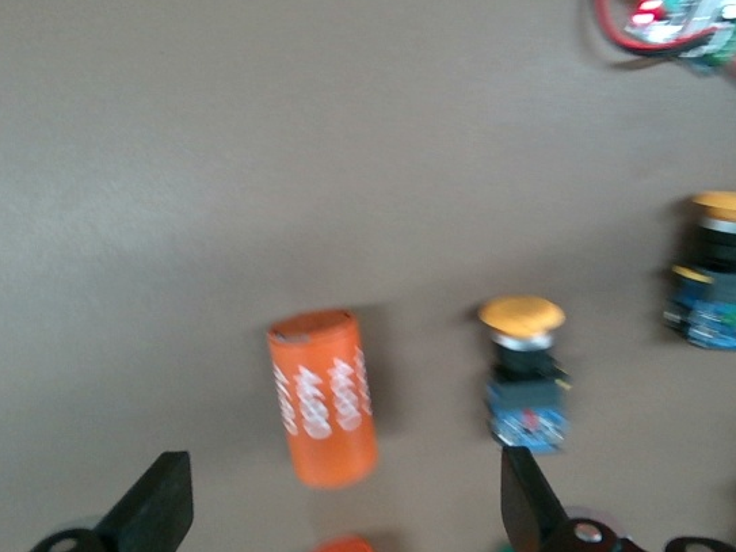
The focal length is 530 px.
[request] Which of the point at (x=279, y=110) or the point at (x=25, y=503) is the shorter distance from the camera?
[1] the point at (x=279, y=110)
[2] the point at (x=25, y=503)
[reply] [1] the point at (x=279, y=110)
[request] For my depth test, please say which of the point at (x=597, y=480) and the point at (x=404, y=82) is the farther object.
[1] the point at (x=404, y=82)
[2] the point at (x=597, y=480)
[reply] [2] the point at (x=597, y=480)
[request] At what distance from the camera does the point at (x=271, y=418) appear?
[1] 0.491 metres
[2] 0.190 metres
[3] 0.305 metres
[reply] [3] 0.305 metres
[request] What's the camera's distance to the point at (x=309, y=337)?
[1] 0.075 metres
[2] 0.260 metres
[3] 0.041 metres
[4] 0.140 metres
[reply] [2] 0.260 metres
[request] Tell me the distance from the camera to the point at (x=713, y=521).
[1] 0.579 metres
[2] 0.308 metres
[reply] [2] 0.308 metres
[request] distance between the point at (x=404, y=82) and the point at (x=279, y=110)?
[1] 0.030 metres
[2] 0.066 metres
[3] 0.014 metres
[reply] [2] 0.066 metres
